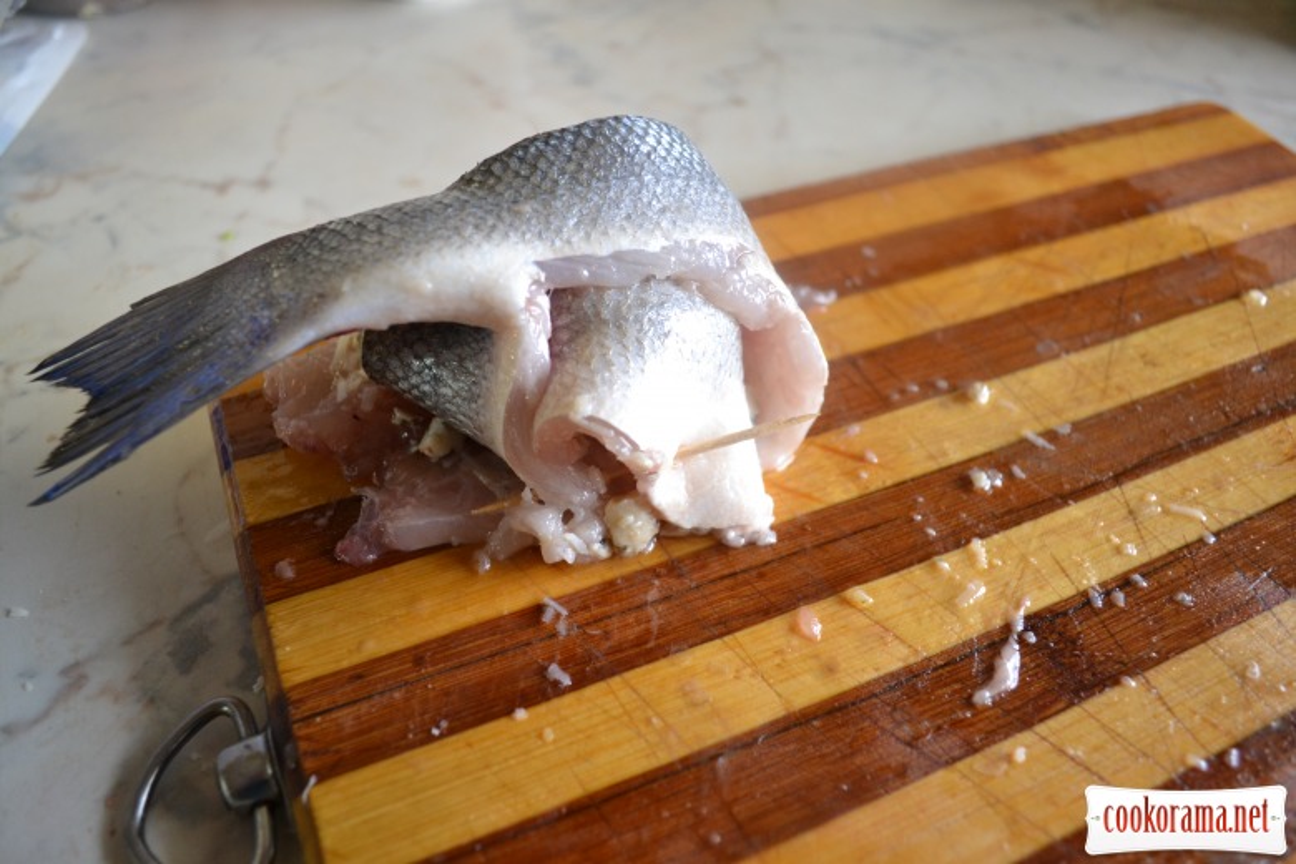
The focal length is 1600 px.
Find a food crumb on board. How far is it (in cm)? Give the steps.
Location: (1006, 663)
Edges: (986, 706), (1029, 598)
Size in the image = √((1029 - 986)² + (706 - 598)²) = 116 px
Real size ≈ 2.3 cm
Depth = focal length · real size / size in the image = 1600 · 2.3 / 116 = 31.7 cm
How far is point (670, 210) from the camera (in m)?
0.33
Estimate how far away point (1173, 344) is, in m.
0.39
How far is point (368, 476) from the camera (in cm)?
34.3
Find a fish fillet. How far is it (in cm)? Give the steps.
Location: (512, 336)
Edges: (54, 356), (818, 343)
Size in the image = √((818 - 54)² + (356 - 343)²) = 764 px
Real size ≈ 15.3 cm
Depth = focal length · real size / size in the image = 1600 · 15.3 / 764 = 32.0 cm
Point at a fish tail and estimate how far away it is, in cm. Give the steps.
Location: (162, 364)
Edges: (39, 471), (278, 241)
Size in the image = √((278 - 39)² + (471 - 241)²) = 332 px
Real size ≈ 6.0 cm
Depth = focal length · real size / size in the image = 1600 · 6.0 / 332 = 28.9 cm
